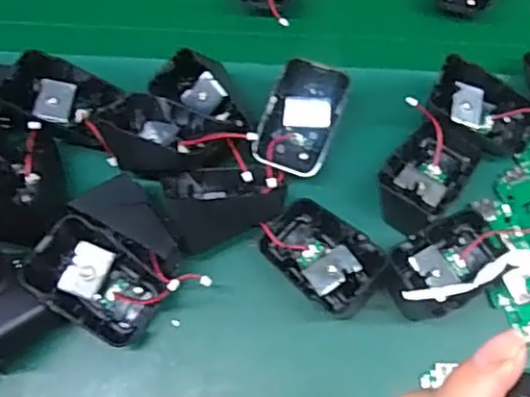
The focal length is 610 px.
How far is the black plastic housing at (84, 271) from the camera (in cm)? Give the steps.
Edge pixels: (36, 245), (156, 314)
True size ≈ 7.6 cm
Apparent size = √((156 - 36)² + (314 - 245)²) = 138 px
Distance = focal length × true size / apparent size = 610 × 7.6 / 138 = 33.6 cm
